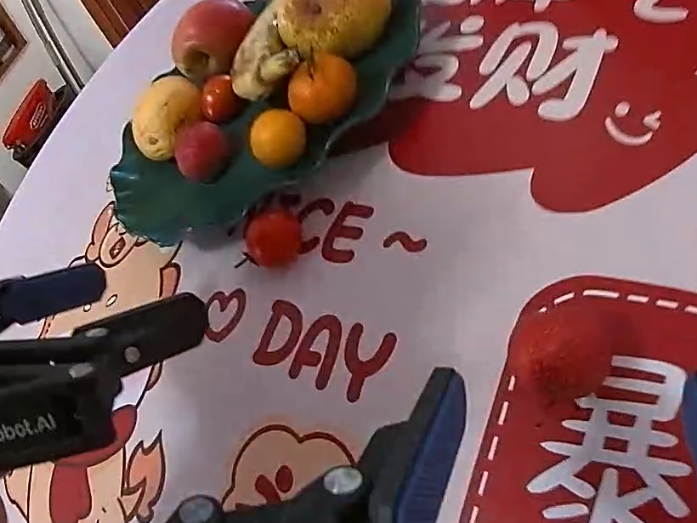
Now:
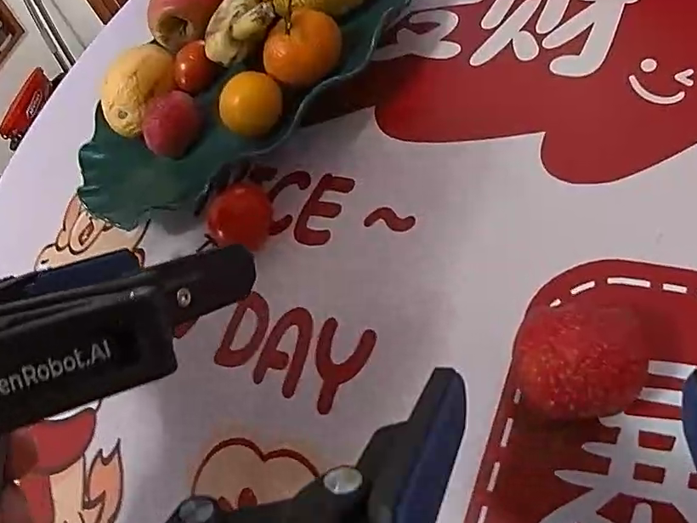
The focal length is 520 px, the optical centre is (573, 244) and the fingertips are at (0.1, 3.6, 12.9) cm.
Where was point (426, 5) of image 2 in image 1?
[430, 49]
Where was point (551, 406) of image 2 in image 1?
[537, 392]
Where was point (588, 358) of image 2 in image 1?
[567, 353]
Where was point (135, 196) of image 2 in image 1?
[169, 216]
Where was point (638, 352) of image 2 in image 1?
[606, 349]
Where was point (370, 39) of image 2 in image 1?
[384, 84]
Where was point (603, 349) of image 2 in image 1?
[579, 346]
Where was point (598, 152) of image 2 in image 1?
[578, 186]
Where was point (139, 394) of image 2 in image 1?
[178, 395]
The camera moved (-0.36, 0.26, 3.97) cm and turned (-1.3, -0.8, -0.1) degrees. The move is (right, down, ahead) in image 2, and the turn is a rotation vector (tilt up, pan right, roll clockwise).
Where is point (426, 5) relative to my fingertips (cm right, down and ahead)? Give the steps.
In image 1: (430, 49)
Lens distortion: too large to triangulate
Depth ≈ 25.0 cm
Right of the camera ≈ -7.9 cm
Down from the camera ≈ -12.8 cm
From the fingertips = (right, down, depth) − fingertips = (-7.9, -12.8, 25.0) − (0.1, 3.6, 12.9) = (-8.0, -16.4, 12.1) cm
Would the fingertips close on that exact spot? no
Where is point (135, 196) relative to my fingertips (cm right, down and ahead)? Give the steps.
In image 1: (169, 216)
Lens distortion: too large to triangulate
Depth ≈ 19.2 cm
Right of the camera ≈ -22.1 cm
Down from the camera ≈ -2.4 cm
From the fingertips = (right, down, depth) − fingertips = (-22.1, -2.4, 19.2) − (0.1, 3.6, 12.9) = (-22.2, -6.0, 6.3) cm
Would the fingertips close on that exact spot? no
